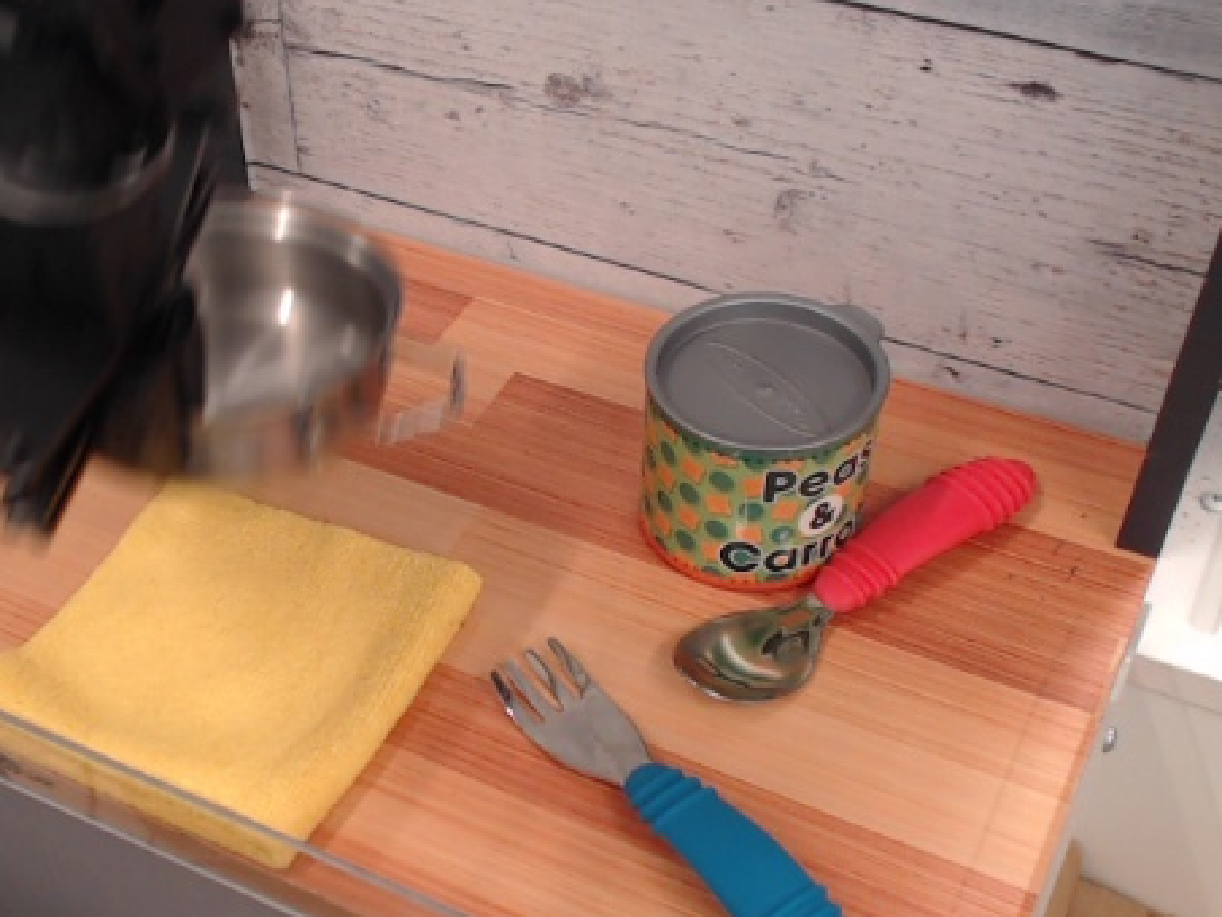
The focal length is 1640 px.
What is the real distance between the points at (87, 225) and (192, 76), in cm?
3.5
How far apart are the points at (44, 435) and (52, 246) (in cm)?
3.7
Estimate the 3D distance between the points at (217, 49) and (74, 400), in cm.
7.6
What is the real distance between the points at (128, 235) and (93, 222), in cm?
1.6
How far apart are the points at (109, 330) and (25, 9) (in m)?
0.079
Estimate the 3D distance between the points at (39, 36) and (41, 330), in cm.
8.0
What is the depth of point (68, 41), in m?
0.272
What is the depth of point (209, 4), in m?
0.294
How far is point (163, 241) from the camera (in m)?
0.350
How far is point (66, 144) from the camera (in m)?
0.295
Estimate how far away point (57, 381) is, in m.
0.333
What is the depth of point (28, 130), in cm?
29.7
